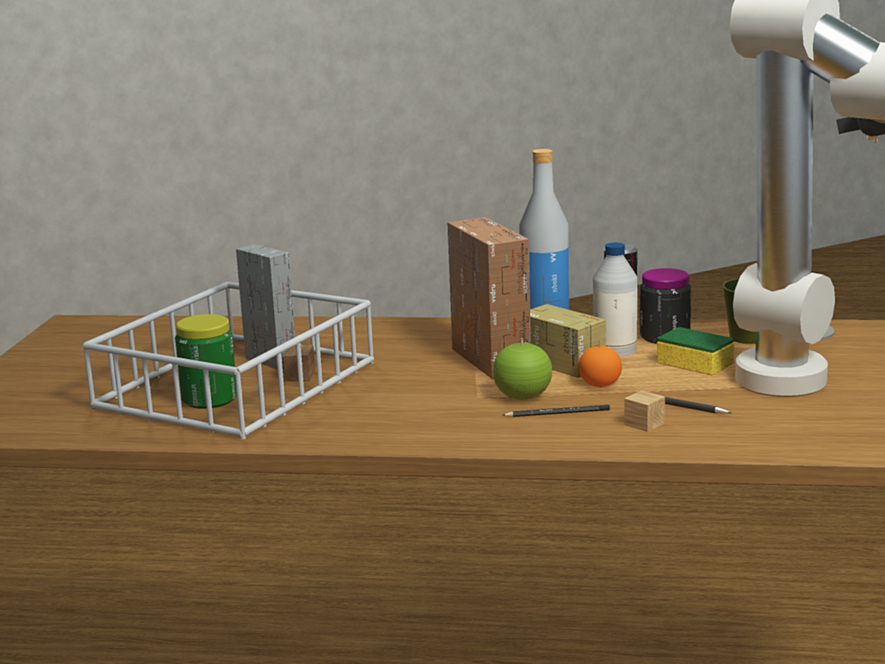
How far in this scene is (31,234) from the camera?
4467 mm

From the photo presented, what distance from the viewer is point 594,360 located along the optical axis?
6.424 feet

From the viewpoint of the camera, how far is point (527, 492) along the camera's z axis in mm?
3838

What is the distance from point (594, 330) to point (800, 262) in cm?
31.6

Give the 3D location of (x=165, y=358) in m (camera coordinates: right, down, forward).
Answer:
(-0.377, 0.037, 1.880)

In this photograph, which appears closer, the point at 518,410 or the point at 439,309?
the point at 518,410

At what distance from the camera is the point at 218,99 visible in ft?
15.237

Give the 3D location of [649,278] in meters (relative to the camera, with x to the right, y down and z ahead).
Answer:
(0.319, -0.083, 2.132)

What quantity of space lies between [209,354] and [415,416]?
304 millimetres

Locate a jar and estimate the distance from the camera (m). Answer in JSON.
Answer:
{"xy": [208, 348], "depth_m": 1.934}

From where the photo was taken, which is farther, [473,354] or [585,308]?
[585,308]

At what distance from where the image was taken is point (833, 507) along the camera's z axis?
367.3cm

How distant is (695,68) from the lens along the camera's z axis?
5547 millimetres

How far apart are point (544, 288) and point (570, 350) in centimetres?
15.4

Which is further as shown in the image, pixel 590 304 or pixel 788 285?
pixel 590 304

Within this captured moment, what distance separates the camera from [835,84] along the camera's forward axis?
5.803ft

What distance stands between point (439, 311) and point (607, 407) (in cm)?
339.2

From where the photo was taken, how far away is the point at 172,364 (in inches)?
73.92
